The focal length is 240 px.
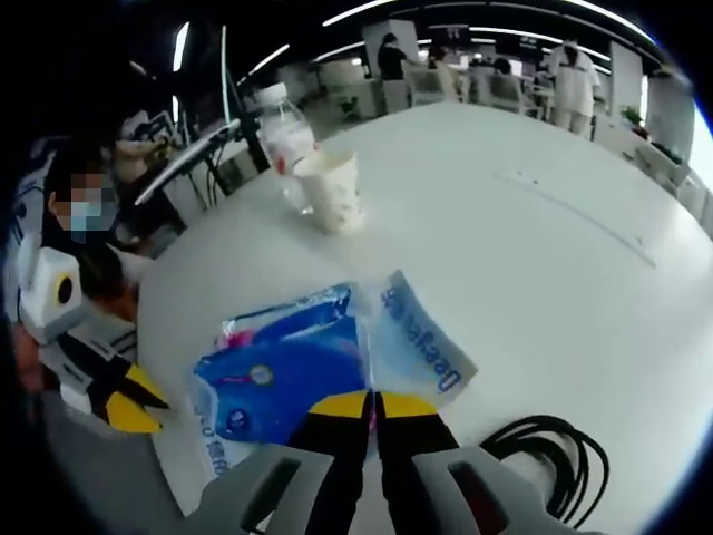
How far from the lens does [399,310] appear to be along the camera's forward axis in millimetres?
164

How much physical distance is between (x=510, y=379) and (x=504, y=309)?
57mm

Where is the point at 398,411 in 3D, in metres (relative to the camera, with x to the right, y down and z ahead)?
(0.013, 0.054, 0.085)

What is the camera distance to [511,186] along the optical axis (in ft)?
0.876

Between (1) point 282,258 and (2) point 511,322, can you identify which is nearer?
(2) point 511,322

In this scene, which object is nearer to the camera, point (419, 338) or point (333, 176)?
point (419, 338)

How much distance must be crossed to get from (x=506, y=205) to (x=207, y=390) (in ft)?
1.184

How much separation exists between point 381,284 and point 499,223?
15.2cm

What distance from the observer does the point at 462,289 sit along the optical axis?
18.4 centimetres

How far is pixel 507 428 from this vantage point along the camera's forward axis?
105 millimetres

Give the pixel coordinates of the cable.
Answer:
[552,457]

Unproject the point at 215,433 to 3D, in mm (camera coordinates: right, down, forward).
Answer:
(-114, 116, 122)

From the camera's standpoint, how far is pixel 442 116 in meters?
0.553

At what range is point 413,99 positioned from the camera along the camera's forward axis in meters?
2.047

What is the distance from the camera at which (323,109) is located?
3.423 metres

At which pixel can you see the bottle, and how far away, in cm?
[286, 139], 21.9 cm

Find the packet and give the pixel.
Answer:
(292, 373)

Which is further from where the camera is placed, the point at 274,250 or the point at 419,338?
the point at 274,250

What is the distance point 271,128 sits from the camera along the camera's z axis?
0.694 feet

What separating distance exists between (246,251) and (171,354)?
0.167 m
